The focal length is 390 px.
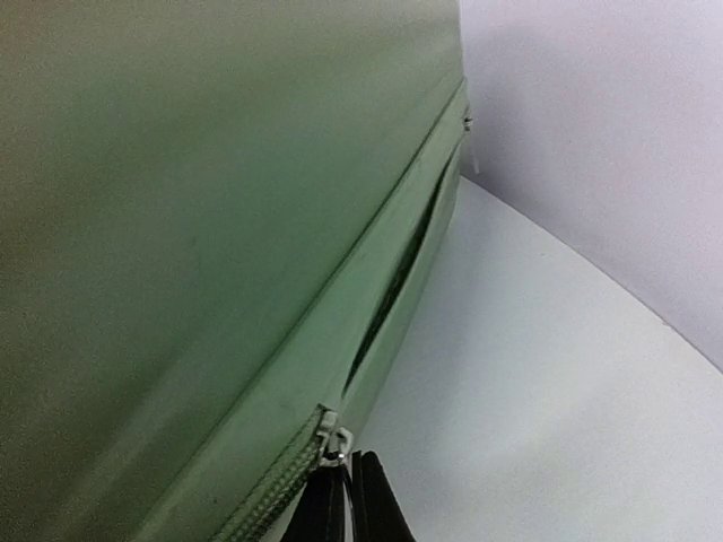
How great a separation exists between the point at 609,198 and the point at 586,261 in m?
0.064

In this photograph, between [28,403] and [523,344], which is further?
[523,344]

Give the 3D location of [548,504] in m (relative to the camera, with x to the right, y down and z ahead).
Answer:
(0.104, 0.124, 0.164)

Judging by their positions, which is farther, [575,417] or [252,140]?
[575,417]

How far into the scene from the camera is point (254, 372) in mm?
81

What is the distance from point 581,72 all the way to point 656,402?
0.269 metres

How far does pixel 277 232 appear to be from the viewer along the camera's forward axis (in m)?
0.087

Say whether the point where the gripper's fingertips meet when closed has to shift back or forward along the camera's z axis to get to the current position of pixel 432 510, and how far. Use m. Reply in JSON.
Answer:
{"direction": "forward", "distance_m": 0.079}

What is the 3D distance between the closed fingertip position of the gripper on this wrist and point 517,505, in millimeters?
134

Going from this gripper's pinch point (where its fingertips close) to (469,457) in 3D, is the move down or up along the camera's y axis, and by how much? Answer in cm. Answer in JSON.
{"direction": "down", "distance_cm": 5.2}

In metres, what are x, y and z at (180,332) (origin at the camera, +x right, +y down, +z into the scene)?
(-0.030, 0.010, 0.062)

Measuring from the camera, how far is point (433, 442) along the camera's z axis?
205 millimetres

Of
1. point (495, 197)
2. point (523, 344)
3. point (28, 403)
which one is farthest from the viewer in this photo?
point (495, 197)

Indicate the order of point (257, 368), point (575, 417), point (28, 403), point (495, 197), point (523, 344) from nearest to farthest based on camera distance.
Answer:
point (28, 403) → point (257, 368) → point (575, 417) → point (523, 344) → point (495, 197)

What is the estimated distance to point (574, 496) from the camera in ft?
0.538

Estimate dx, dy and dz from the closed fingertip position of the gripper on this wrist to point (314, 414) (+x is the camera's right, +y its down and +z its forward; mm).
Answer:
(-10, -14, 6)

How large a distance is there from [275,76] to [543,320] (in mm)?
262

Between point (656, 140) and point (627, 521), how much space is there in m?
0.266

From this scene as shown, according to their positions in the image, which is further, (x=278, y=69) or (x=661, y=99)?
(x=661, y=99)

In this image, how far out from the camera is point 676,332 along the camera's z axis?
24.0 cm

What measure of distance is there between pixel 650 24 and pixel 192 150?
312 mm

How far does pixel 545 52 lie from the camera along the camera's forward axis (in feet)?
0.944

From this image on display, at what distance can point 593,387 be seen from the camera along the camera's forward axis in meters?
0.216

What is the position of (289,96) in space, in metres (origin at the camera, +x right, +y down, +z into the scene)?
(-0.015, -0.042, 0.086)

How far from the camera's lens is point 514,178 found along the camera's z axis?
1.269ft

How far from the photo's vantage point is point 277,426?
3.31 inches

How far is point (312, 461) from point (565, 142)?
1.136 ft
